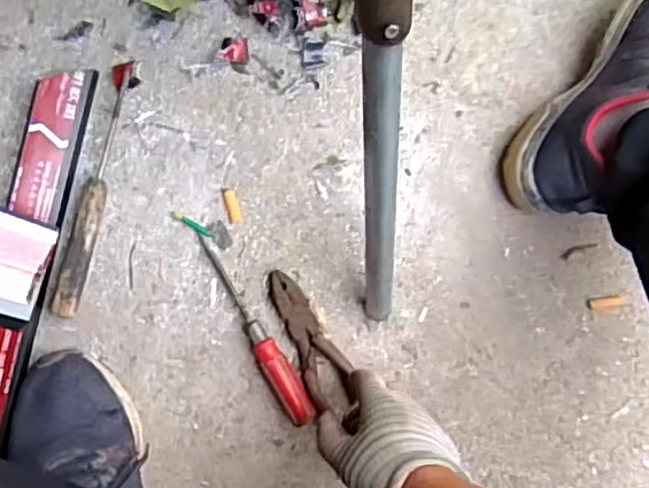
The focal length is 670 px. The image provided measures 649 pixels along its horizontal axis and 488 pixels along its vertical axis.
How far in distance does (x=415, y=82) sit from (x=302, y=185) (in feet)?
0.492

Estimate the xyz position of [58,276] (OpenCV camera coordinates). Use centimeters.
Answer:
(-24.1, 2.9, 60.1)

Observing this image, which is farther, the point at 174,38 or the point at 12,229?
the point at 174,38

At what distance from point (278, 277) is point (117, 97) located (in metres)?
0.222

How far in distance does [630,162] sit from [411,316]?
0.236 m

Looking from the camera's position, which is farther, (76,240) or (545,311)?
(545,311)

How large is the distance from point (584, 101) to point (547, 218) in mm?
121

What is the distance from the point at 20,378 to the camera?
59.3 cm

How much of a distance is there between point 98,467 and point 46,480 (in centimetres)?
6.6

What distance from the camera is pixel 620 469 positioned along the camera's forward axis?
69.5cm

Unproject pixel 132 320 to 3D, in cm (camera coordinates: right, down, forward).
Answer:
(-17.9, 7.2, 62.2)

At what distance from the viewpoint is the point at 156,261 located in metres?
0.627

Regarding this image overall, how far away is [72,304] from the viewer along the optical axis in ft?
1.946

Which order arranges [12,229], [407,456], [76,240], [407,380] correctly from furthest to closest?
[407,380] → [76,240] → [407,456] → [12,229]

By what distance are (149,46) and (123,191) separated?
0.136m

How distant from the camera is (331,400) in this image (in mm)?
644

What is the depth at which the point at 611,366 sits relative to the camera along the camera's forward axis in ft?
2.285

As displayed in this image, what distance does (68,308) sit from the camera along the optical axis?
591 millimetres

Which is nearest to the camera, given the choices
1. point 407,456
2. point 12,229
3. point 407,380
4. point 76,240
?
point 12,229

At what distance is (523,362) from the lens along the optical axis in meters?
0.680

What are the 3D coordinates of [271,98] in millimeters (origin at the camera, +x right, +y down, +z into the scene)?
(-51, -139, 648)

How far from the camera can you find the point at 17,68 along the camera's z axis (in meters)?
0.613
